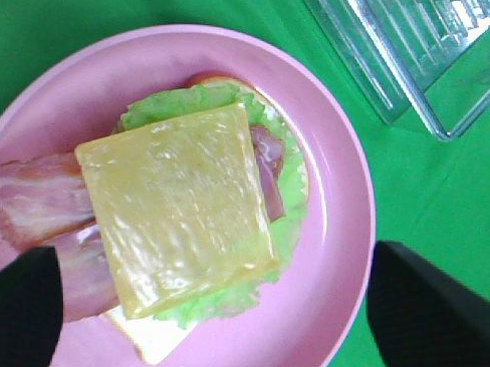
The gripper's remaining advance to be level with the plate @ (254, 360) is 4.5 inches.
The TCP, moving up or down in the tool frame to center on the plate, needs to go 5.4 inches down.
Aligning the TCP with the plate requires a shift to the right.
